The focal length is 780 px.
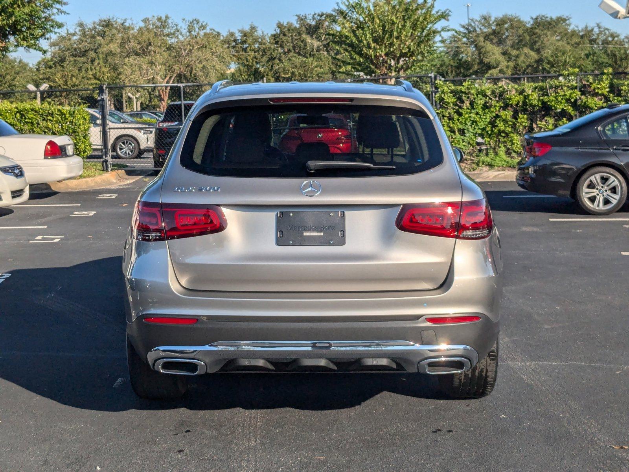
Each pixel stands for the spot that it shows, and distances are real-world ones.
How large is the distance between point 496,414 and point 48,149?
11839 mm

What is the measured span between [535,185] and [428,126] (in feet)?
26.3

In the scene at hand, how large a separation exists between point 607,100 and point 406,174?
50.1ft

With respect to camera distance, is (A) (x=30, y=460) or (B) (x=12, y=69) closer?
(A) (x=30, y=460)

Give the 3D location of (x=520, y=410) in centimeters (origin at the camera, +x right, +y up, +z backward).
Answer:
(111, -94, -419)

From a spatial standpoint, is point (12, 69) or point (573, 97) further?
point (12, 69)

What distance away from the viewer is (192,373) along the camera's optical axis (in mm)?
3719

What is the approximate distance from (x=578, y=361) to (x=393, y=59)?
23.1m

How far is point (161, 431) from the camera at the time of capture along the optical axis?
396 cm

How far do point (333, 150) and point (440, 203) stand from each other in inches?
24.8

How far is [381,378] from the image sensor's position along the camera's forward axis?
15.7 feet

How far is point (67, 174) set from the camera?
14.4 meters

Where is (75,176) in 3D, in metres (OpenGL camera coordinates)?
(-4.61, 1.14, -14.99)

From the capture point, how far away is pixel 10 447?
3.78 m

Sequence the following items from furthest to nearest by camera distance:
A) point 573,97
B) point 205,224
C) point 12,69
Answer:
1. point 12,69
2. point 573,97
3. point 205,224

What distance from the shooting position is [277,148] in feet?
13.3

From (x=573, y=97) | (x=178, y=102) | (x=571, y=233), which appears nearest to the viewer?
(x=571, y=233)

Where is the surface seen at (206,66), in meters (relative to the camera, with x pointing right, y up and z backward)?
(-9.38, 14.66, -67.31)

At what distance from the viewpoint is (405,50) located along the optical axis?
26.7 metres

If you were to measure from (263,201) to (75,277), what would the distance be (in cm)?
464

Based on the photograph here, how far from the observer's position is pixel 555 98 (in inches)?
685

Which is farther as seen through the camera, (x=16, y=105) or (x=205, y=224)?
(x=16, y=105)

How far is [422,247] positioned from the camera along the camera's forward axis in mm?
3592
